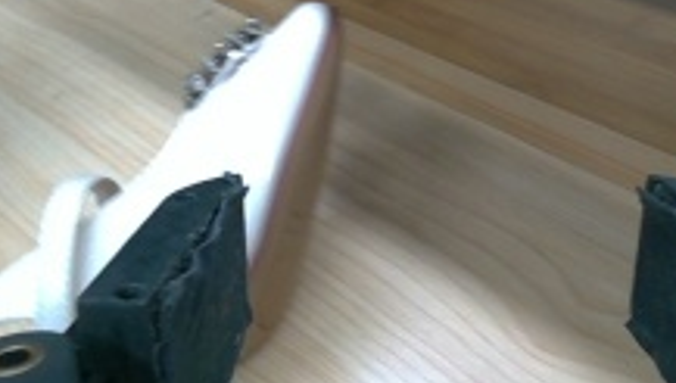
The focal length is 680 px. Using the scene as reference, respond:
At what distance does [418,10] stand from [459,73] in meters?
0.068

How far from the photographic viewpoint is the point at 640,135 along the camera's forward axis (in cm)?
29.0

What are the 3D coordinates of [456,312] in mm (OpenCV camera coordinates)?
(44, 44, 246)

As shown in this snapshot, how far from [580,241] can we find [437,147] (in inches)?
3.13

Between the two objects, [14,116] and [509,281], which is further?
[14,116]

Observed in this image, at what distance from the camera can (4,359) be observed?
68mm

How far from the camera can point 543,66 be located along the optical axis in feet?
1.091

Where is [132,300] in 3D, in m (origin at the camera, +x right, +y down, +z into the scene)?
(-0.020, 0.011, 0.069)

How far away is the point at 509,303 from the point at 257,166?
10.9 cm

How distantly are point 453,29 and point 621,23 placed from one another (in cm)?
8.9

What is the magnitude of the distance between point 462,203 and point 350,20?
0.151 metres

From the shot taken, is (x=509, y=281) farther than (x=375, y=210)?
No

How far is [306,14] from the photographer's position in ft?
0.746

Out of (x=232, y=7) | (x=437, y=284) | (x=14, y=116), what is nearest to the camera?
(x=437, y=284)

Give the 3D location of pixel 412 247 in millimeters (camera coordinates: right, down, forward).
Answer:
(31, 22, 270)

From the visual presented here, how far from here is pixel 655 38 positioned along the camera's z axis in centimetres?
33.7

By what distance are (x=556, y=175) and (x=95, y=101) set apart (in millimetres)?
240

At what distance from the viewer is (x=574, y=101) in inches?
12.24

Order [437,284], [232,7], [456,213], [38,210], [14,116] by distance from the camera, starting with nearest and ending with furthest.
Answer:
[437,284]
[456,213]
[38,210]
[14,116]
[232,7]

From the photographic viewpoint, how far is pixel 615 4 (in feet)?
1.186

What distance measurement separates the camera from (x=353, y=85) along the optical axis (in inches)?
13.74

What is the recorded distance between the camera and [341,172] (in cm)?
30.5

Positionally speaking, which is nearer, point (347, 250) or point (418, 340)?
point (418, 340)
